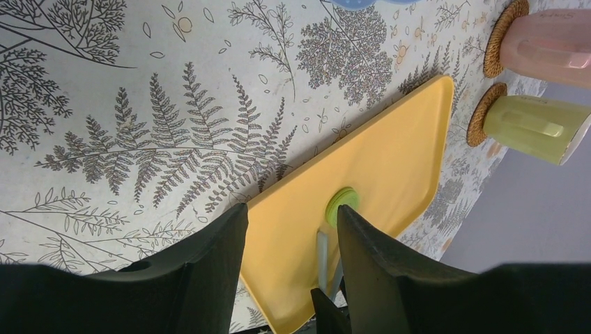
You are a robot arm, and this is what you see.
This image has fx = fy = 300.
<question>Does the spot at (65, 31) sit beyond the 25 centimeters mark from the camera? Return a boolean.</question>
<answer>false</answer>
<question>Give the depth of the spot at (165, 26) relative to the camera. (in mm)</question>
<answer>roughly 150 millimeters</answer>
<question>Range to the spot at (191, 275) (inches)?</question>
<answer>roughly 2.7 inches</answer>
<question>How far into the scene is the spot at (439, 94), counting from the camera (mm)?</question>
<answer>roughly 349 millimeters</answer>
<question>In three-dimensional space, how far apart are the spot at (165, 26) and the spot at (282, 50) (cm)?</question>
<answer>roughly 7.5 centimeters</answer>
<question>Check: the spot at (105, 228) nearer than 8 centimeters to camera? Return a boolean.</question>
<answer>false</answer>
